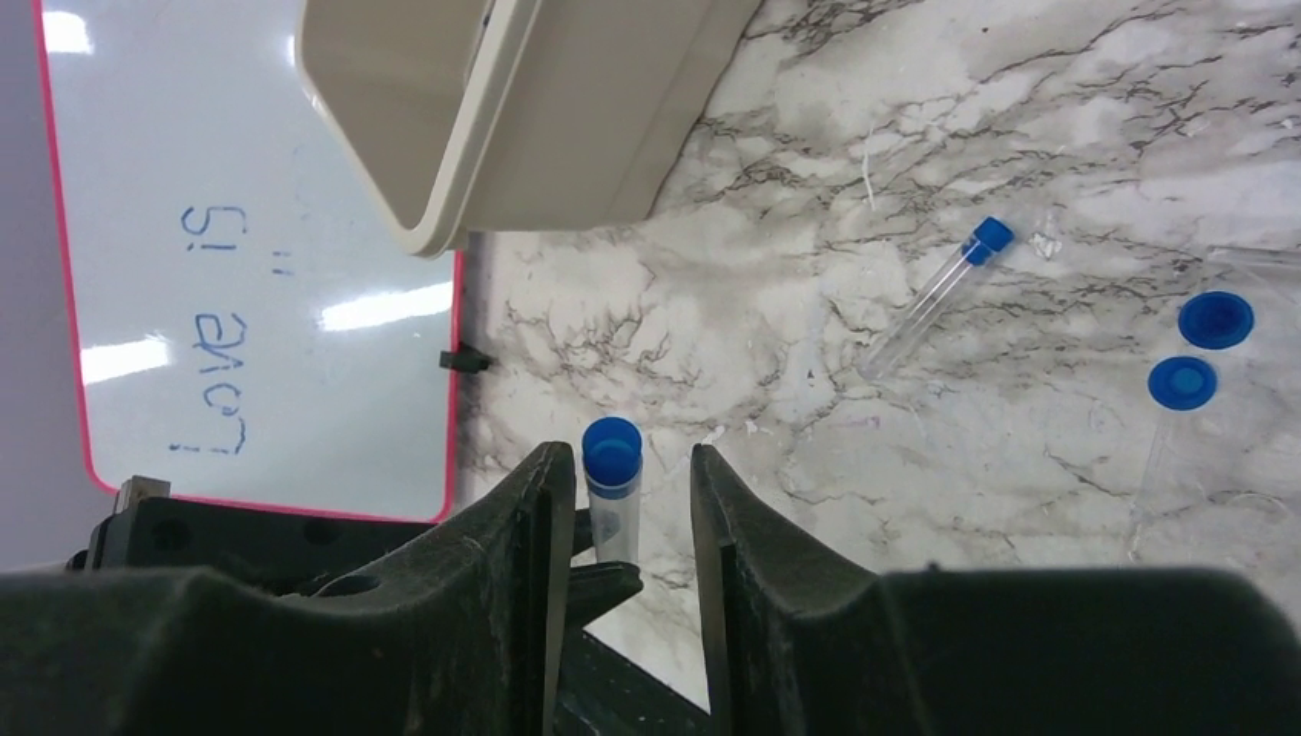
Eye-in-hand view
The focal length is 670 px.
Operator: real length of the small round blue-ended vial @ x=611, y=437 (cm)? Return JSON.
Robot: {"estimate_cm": 1.9}
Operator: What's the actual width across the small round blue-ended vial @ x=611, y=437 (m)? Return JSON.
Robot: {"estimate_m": 0.012}
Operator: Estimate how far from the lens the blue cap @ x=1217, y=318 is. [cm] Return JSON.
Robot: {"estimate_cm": 14.7}
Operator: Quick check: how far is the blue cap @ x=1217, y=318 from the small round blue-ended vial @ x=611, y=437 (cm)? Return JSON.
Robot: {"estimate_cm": 13.8}
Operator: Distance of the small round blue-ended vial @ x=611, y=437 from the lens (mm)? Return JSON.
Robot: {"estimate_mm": 141}
